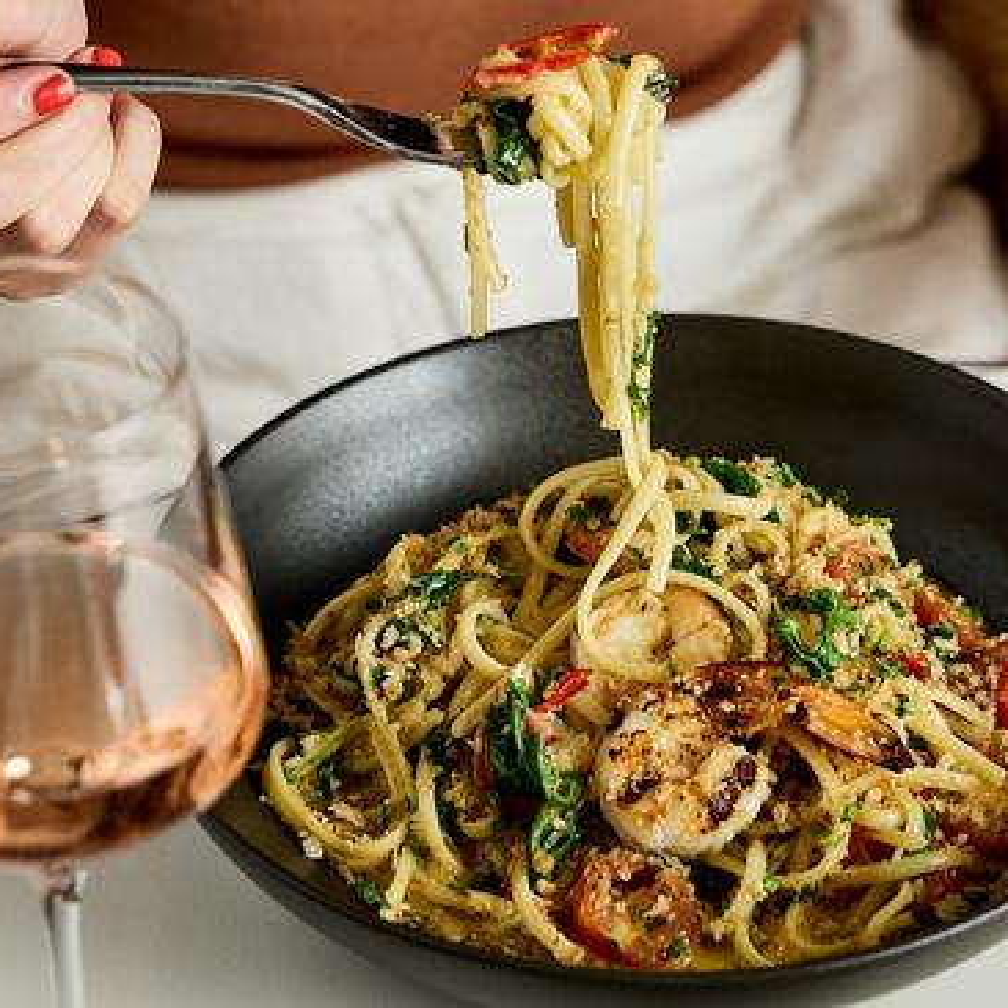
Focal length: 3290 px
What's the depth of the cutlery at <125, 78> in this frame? Its depth is about 744 millimeters.
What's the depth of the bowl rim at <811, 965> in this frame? Its depth is about 676 millimeters.
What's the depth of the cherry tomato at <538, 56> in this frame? Its depth is about 783 millimeters.
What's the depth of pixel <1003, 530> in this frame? Its depth is about 843 millimeters.
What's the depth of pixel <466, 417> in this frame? Its depth is about 869 millimeters.
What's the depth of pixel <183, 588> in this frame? Its depth is about 627 millimeters.
